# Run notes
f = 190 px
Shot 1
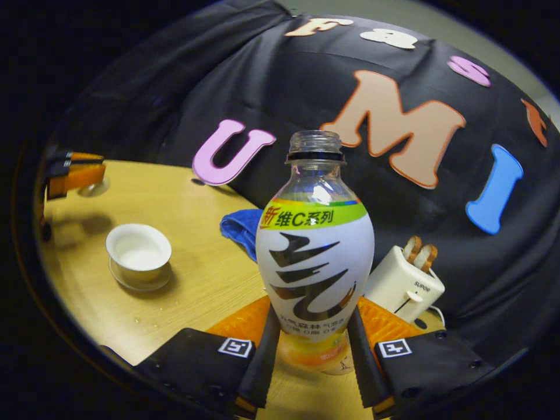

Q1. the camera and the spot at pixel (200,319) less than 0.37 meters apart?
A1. Yes.

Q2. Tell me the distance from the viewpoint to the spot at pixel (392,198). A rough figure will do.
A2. 0.46 meters.

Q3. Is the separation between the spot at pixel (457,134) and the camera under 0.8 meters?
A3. Yes.

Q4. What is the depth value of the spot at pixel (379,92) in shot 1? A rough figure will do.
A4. 0.39 meters.

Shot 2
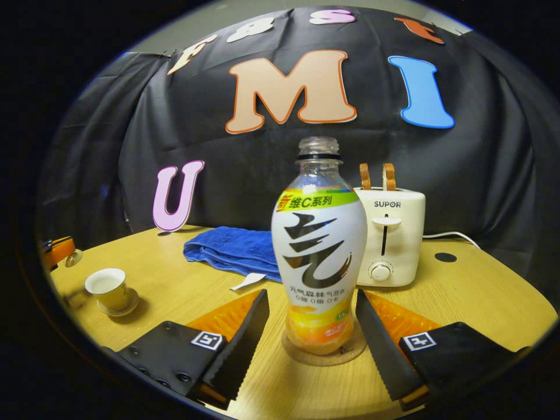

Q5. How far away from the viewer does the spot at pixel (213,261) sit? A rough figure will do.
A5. 0.38 meters.

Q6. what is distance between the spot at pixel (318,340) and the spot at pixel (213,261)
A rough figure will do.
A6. 0.32 meters.

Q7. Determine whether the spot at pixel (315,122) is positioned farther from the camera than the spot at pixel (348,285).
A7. Yes.

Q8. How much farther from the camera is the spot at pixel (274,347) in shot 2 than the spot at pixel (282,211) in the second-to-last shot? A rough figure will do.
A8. 0.08 meters.

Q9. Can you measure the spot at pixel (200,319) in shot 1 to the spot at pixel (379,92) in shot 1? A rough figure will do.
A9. 0.71 meters.

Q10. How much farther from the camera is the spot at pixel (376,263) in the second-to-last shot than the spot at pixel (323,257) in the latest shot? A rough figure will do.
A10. 0.41 meters.

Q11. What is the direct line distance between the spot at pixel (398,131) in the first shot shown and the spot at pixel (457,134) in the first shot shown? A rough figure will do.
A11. 0.19 meters.

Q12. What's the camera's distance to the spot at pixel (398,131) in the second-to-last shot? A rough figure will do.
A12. 0.40 meters.

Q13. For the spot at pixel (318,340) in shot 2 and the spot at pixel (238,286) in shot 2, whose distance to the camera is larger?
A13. The spot at pixel (238,286) in shot 2.

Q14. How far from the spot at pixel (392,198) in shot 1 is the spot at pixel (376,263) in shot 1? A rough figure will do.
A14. 0.24 meters.

